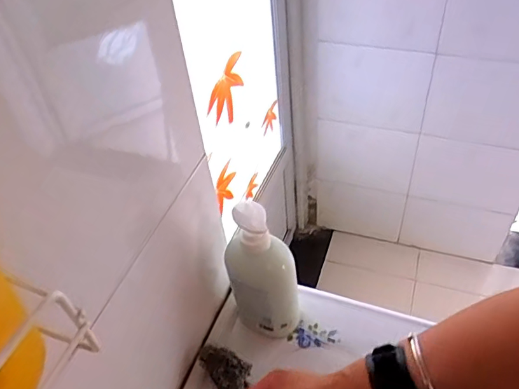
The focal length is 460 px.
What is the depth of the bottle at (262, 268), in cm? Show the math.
Opposite edges: (243, 200), (279, 338)
True size ≈ 18.1 cm
Apparent size = √((279 - 243)² + (338 - 200)²) = 143 px
Depth = focal length · true size / apparent size = 460 · 18.1 / 143 = 58.2 cm
